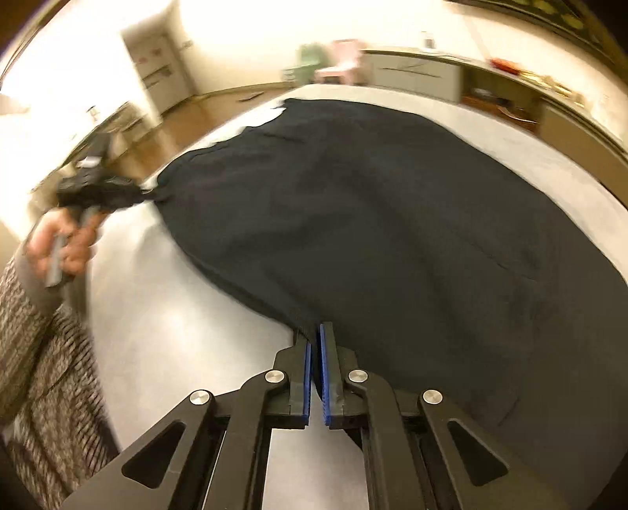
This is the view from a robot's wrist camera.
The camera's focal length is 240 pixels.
- Estimate the distance from the camera to pixel (291,375).
- 0.08 metres.
- I'm checking: pixel (455,159) further than 0.4 metres from the camera? Reply YES or NO.
- NO.
- Between pixel (493,288) and pixel (296,243), which is further from where the shot was taken?
- Pixel (296,243).
- the depth at pixel (222,324)?
- 0.15 metres.
